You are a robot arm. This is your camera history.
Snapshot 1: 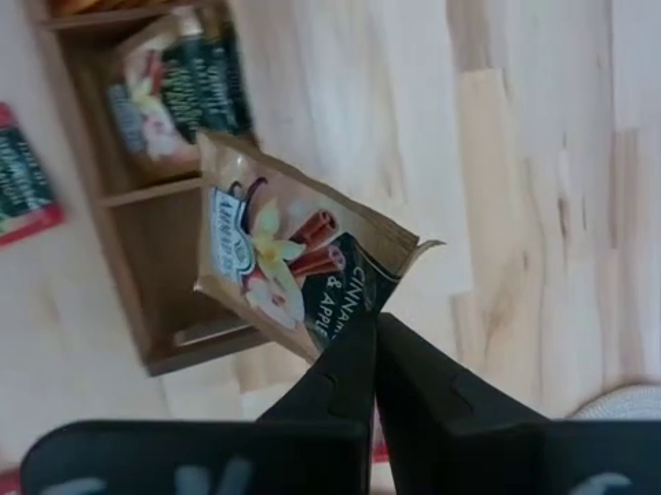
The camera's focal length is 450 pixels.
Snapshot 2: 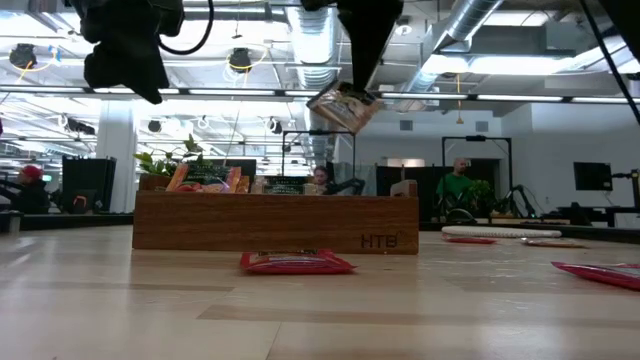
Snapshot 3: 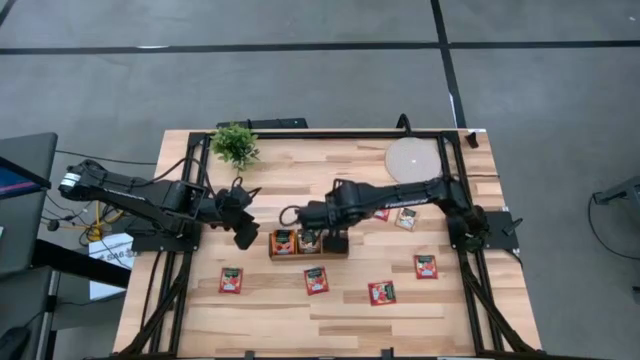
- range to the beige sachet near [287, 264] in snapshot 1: 0.120 m
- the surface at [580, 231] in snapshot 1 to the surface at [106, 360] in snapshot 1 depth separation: 0.078 m
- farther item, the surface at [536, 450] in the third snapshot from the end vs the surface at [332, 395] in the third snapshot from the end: the surface at [332, 395] in the third snapshot from the end
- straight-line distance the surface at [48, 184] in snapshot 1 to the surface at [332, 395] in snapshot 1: 0.234 m
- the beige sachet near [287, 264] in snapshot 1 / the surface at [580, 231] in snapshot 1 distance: 0.298 m
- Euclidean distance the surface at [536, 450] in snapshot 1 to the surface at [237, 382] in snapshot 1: 0.269 m
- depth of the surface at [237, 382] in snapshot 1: 0.285 m
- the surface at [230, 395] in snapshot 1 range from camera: 0.285 m
